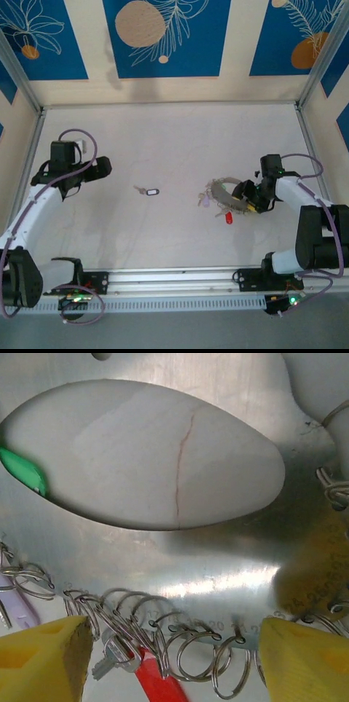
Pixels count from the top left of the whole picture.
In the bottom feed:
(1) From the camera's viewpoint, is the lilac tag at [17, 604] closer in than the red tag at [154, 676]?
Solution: No.
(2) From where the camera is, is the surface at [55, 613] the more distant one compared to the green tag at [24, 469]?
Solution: Yes.
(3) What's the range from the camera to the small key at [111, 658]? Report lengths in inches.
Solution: Close to 5.9 in.
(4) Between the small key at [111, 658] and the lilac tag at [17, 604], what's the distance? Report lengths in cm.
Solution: Looks like 6.9 cm.
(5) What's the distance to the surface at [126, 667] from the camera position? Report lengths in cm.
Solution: It's 14.7 cm away.
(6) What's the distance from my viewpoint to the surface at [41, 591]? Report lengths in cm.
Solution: About 15.4 cm.
